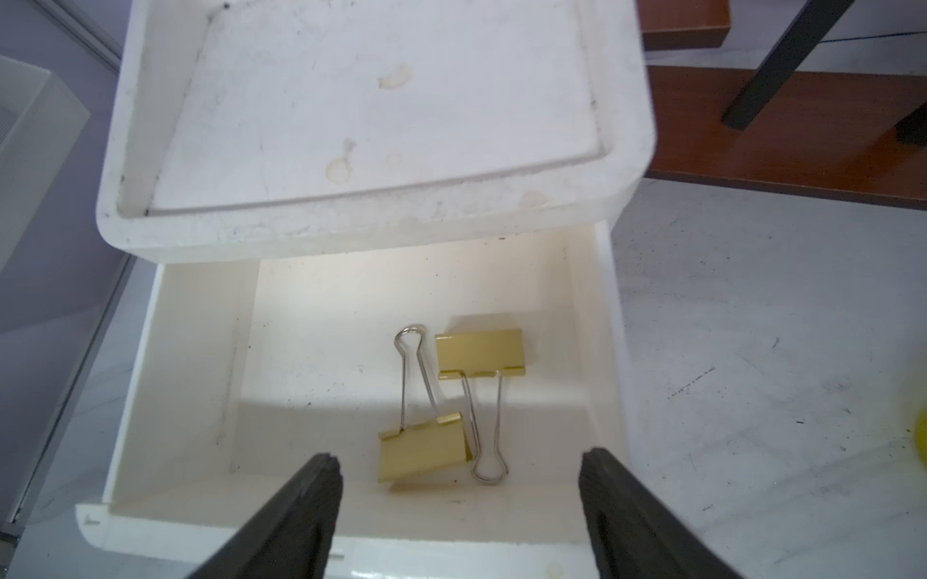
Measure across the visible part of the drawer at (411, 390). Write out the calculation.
Real span ≈ 23.8 cm
Endpoints: (126, 403), (626, 381)
Span in the image = √((626 - 126)² + (403 - 381)²) = 500 px
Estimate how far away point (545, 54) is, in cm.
16.4
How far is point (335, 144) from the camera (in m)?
0.170
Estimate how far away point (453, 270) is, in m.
0.221
